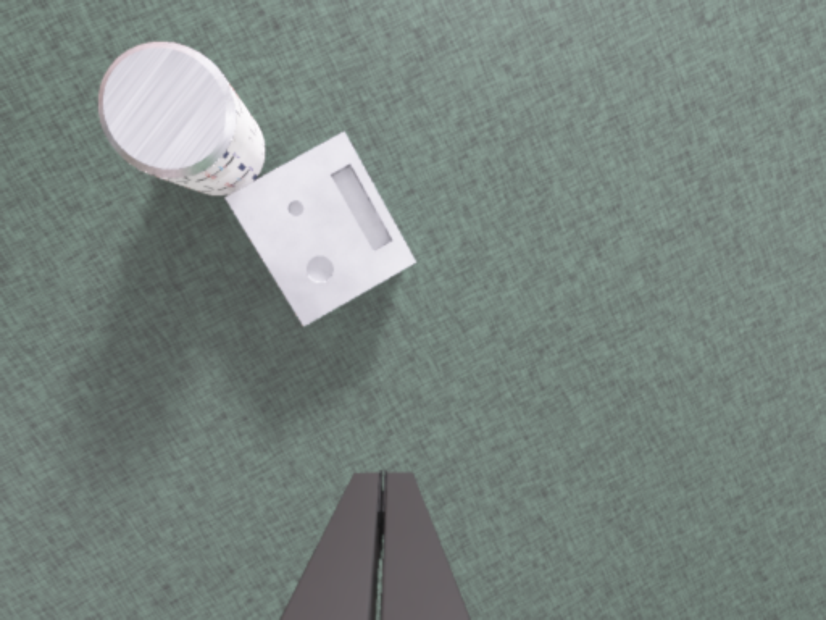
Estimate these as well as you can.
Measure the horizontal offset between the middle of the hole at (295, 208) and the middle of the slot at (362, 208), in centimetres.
4

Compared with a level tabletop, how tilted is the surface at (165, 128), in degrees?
0

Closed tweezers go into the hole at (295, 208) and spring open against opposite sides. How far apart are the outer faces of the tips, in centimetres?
1

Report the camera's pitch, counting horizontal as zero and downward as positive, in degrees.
79

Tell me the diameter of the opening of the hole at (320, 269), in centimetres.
2

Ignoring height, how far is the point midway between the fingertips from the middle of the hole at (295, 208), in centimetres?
10

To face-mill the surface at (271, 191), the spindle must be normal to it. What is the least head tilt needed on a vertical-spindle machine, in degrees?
0

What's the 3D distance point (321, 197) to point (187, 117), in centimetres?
10

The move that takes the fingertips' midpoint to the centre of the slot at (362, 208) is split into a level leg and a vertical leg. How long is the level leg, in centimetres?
9

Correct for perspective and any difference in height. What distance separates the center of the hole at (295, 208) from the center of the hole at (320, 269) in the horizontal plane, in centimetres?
4

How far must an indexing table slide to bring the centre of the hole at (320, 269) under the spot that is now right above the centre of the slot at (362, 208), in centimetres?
5

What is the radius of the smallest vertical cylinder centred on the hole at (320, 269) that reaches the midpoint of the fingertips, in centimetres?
5

